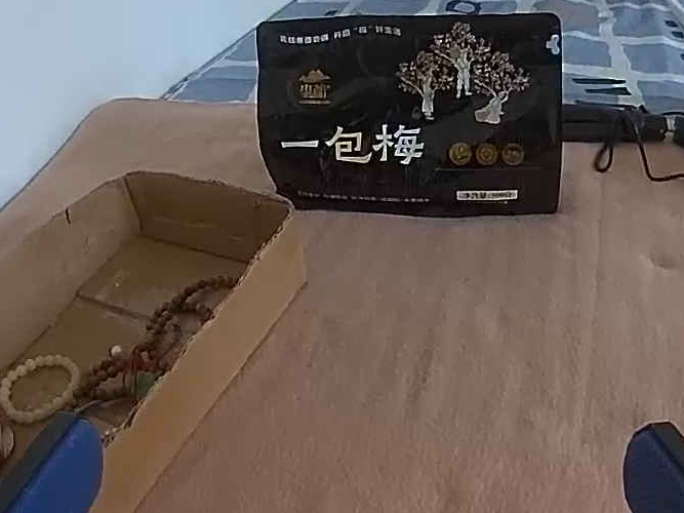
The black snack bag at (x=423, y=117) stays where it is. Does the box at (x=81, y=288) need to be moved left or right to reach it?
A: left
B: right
B
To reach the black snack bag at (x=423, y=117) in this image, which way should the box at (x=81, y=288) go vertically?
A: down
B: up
B
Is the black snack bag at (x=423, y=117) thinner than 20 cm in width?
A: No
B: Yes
B
